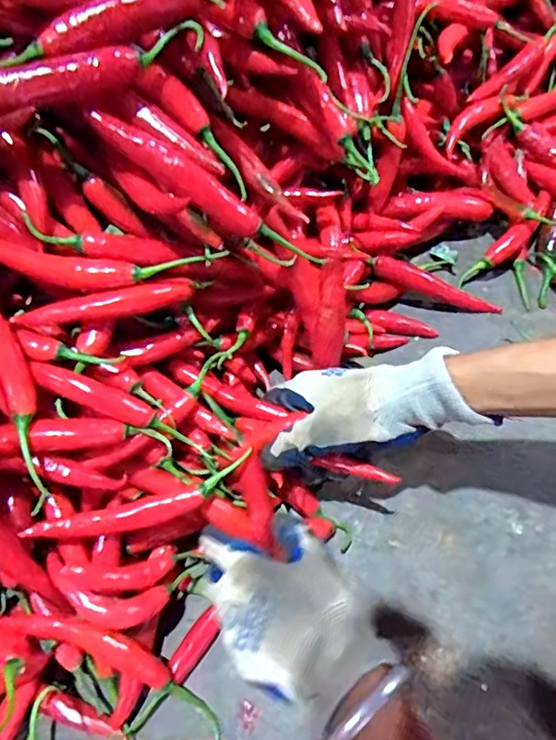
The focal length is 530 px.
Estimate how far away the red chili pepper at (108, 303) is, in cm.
35.4
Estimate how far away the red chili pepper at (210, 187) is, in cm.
34.0
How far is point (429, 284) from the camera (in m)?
0.482
